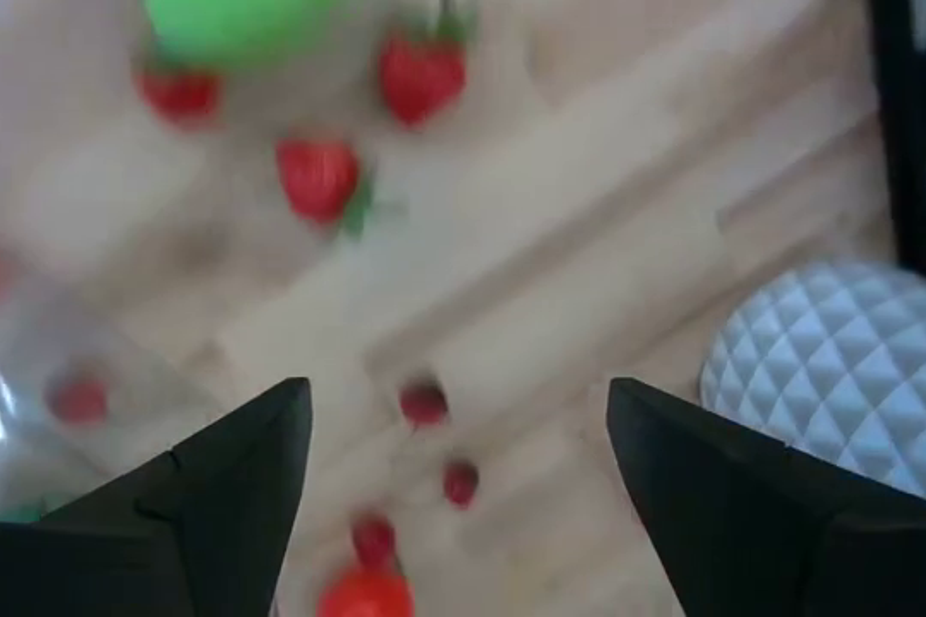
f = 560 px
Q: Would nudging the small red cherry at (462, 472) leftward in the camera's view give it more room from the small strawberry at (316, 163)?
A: No
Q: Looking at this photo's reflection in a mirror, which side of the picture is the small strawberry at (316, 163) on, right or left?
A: Right
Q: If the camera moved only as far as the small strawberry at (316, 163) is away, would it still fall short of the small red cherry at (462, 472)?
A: Yes
